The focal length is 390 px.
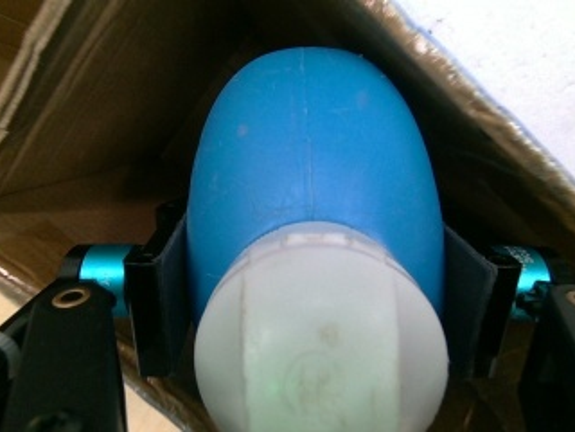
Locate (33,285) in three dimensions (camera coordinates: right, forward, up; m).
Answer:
(-0.060, 0.088, -0.016)

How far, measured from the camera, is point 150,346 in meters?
0.08

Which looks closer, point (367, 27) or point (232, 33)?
point (367, 27)

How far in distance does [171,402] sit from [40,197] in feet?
0.26

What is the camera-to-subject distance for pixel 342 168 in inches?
3.08

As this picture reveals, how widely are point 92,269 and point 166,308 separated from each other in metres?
0.02

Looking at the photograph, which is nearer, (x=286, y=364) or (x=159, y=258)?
(x=286, y=364)

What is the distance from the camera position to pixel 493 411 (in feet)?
0.41

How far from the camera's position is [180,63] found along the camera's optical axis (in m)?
0.16

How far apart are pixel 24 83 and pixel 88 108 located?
0.129 feet

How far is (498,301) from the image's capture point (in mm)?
79

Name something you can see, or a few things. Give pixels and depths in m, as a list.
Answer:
- box (51, 116): 0.101 m

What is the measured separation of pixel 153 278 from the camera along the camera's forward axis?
2.93 inches

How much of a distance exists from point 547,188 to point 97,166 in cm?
14.9

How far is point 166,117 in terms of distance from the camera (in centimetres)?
19.5

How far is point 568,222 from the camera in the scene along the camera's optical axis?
0.276ft

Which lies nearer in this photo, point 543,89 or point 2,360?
point 2,360

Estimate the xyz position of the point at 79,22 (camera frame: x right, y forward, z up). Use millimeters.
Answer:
(-47, 85, 44)
